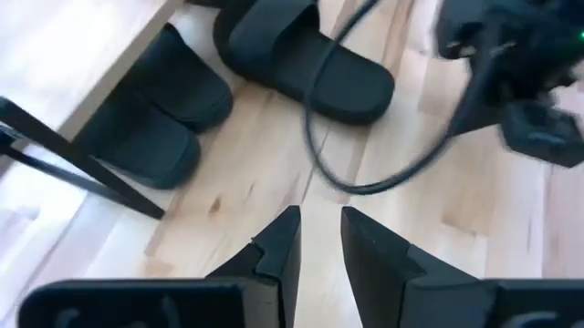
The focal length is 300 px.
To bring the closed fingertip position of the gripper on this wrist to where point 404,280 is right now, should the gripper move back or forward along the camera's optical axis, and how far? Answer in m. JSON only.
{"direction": "back", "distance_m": 0.052}

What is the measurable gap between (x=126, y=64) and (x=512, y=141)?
10.61 inches

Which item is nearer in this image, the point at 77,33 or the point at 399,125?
the point at 77,33

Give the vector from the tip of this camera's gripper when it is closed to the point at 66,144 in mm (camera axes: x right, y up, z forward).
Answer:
(-155, 33, 76)

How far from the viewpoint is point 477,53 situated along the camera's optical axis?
203 millimetres

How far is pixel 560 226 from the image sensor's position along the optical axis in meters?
0.27

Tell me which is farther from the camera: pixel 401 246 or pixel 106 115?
pixel 106 115

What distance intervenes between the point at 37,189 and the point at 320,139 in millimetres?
322

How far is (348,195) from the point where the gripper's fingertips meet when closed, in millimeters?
196

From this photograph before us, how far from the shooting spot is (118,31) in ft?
0.71

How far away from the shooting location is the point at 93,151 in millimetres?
303

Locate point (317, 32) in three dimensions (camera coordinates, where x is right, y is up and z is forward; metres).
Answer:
(0.027, 0.160, 0.349)

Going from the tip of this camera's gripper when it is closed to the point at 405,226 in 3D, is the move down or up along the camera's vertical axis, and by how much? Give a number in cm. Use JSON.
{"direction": "down", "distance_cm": 3.8}

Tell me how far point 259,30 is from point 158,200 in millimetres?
214

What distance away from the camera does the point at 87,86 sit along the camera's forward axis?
193mm

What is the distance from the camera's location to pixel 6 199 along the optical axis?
32.6 cm

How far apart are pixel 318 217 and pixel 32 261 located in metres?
0.29

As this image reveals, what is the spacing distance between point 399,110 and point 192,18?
12.13 inches

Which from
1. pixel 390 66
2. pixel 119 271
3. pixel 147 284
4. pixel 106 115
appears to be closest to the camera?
pixel 147 284

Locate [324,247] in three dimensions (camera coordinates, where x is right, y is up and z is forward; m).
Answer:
(0.028, -0.076, 0.280)

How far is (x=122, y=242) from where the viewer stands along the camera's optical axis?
0.29 meters

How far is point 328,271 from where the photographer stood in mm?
271

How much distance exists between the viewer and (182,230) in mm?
297

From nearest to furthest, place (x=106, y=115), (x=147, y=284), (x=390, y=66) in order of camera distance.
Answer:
(x=147, y=284) → (x=106, y=115) → (x=390, y=66)

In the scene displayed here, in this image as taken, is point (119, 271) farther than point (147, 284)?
Yes

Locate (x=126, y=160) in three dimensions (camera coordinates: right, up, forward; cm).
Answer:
(-17.4, 0.6, 30.3)

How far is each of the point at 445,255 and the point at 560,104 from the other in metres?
0.23
